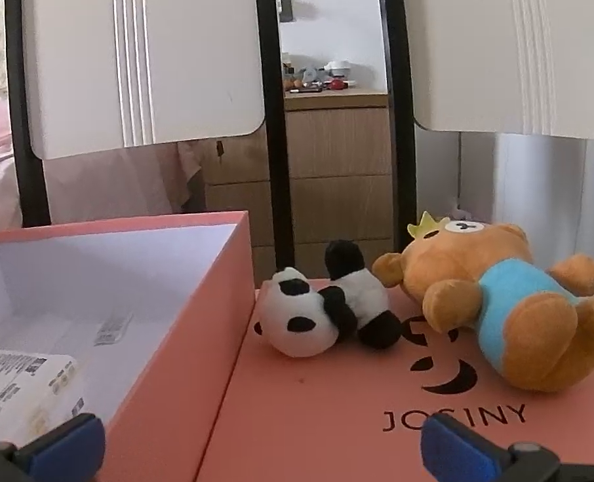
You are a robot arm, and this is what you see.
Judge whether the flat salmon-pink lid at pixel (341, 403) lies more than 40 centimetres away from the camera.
No
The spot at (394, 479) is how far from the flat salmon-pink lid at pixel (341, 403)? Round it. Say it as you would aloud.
Seven centimetres
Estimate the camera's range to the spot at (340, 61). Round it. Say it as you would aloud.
One hundred thirty-three centimetres
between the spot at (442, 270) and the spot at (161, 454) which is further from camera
The spot at (442, 270)
